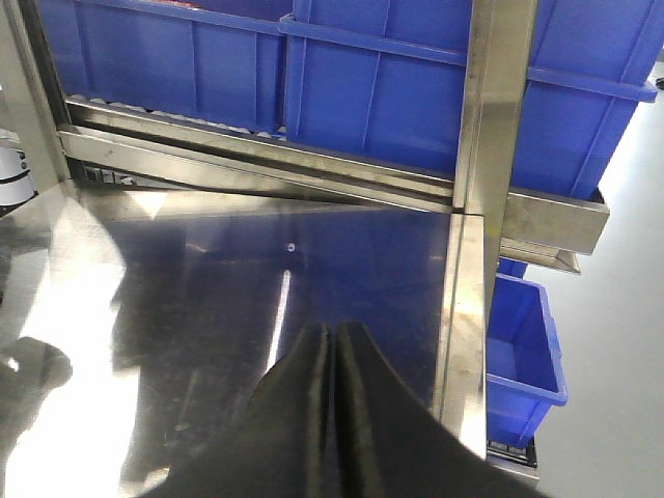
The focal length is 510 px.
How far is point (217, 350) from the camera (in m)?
0.445
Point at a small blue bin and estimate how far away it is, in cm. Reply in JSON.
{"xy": [209, 64], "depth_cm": 77.7}
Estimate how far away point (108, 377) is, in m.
0.420
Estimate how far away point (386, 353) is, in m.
0.440
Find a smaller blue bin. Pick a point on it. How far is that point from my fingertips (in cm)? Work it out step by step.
Where the fingertips would meet: pixel (331, 360), depth ≈ 12.0 cm
Smaller blue bin: pixel (524, 367), depth ≈ 123.3 cm
Forward = object depth − fingertip depth = 123.3 − 12.0 = 111.3 cm
Right of the fingertips ≈ 46.2 cm
Down from the fingertips ≈ 29.2 cm
Total distance = √(forward² + right² + down²) = √(111.3² + 46.2² + 29.2²) = 124.0 cm
